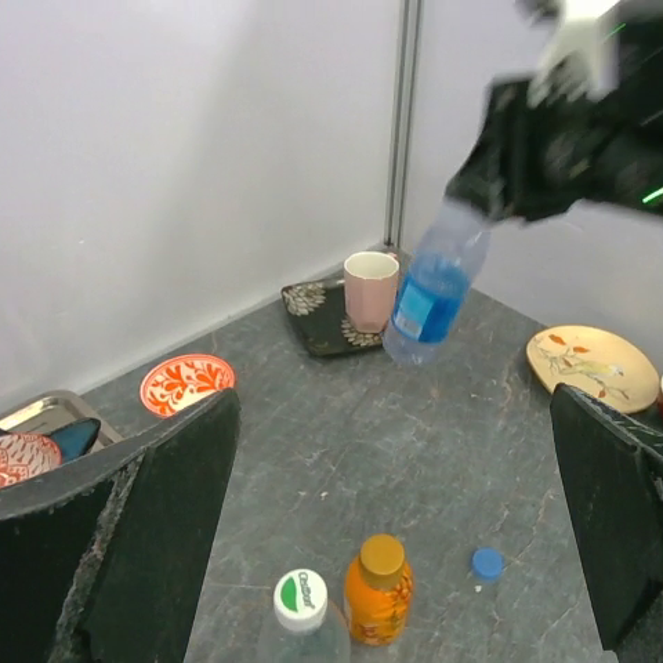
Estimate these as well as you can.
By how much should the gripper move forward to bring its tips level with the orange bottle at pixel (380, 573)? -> 5.2cm forward.
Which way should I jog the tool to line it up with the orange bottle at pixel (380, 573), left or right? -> Left.
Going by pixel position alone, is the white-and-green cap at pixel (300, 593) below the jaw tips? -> Yes.
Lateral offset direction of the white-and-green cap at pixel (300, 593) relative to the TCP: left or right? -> Left.
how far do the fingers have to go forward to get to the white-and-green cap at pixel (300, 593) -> The white-and-green cap at pixel (300, 593) is 0.5cm ahead.
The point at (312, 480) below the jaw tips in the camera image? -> Yes.
